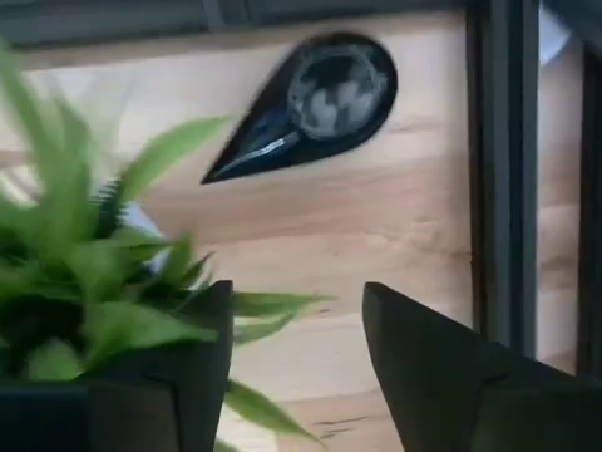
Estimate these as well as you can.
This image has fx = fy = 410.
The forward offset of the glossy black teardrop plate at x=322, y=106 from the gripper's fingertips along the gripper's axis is 9 centimeters.
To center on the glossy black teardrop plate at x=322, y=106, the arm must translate right.
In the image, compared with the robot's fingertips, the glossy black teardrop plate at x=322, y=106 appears higher.
